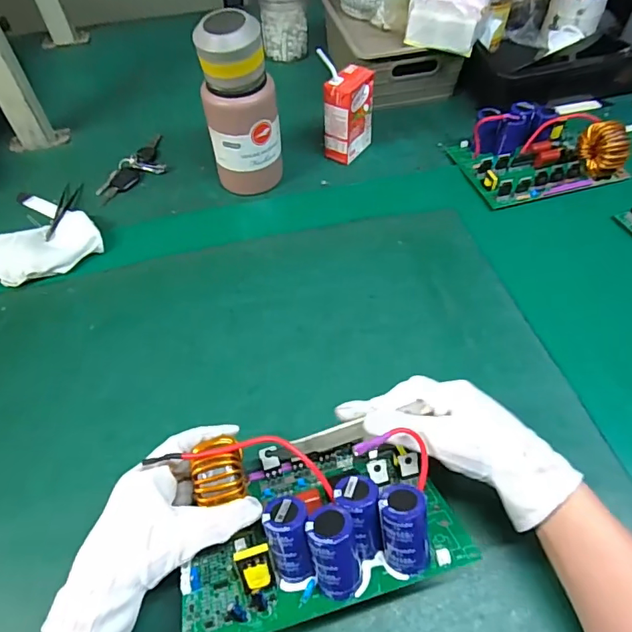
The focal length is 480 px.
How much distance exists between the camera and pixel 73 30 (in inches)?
35.70

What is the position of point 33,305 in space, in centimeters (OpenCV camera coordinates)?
(-31.9, -1.1, 53.3)

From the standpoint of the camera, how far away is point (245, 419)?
0.440 m

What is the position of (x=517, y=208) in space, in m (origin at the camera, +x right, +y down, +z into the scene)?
(0.252, -0.134, 0.610)

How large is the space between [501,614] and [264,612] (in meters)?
0.180

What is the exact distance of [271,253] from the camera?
1.898 ft

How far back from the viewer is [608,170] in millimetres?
614

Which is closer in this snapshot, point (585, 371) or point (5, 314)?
point (585, 371)

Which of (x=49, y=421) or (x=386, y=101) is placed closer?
(x=49, y=421)

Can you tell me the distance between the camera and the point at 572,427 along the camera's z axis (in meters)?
0.446

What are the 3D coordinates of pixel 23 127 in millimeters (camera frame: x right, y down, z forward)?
(-424, -273, 682)

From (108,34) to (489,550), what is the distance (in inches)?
42.40

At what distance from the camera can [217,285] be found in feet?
1.789

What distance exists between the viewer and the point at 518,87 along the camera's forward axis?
0.673 metres

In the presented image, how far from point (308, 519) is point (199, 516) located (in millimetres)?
87

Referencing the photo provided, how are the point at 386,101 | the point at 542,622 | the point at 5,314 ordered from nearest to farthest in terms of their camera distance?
the point at 542,622 < the point at 5,314 < the point at 386,101

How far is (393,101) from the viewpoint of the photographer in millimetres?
746

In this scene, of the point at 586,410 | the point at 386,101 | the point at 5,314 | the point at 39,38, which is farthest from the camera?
the point at 39,38

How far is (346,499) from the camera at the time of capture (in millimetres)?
315

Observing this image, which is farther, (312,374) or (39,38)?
(39,38)

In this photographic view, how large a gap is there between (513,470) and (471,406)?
0.052 meters

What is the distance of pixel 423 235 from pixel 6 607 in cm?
53.2

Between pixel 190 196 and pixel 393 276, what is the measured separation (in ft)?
0.992
